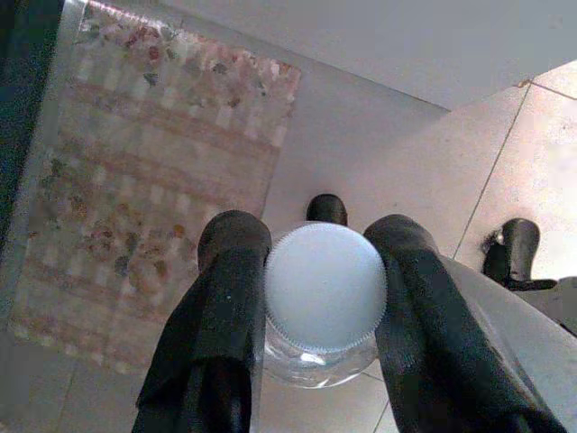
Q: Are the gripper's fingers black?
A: Yes, they're black.
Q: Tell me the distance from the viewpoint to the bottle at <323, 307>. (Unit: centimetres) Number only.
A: 8.0
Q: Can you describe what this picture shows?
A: Seen from above, a clear container with a white lid sits between two black gripper fingers, with a pale tiled floor and a flowery mat below.
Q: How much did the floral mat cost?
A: I can't tell its price from the photo.
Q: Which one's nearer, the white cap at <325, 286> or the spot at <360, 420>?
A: white cap at <325, 286>
